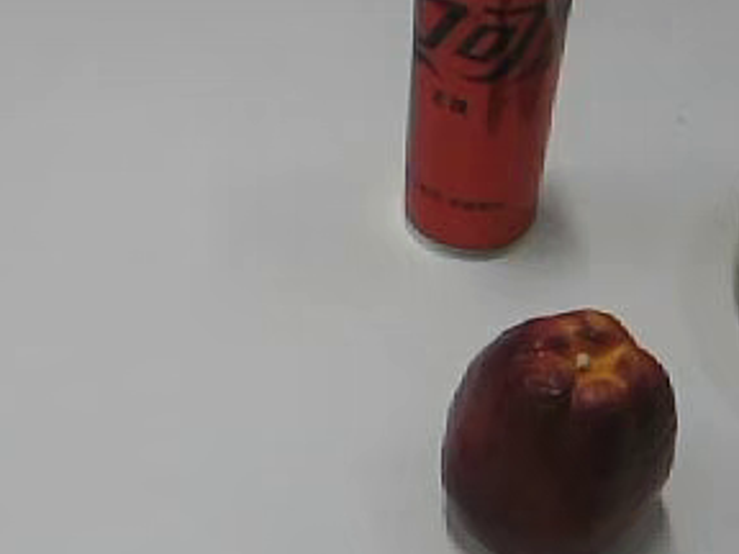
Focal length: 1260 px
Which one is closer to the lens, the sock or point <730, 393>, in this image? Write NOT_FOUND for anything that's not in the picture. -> NOT_FOUND
Checking: how far is point <155, 188> from point <298, 429>? I need it in cm. Round it. -> 14
camera to point <511, 152> distance pls
I need it in cm. Round it. -> 45
Depth of the apple from the viewer? I need it in cm. Round it. Write NOT_FOUND for anything that's not in the picture. -> 33
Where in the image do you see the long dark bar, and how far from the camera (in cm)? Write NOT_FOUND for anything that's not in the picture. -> NOT_FOUND
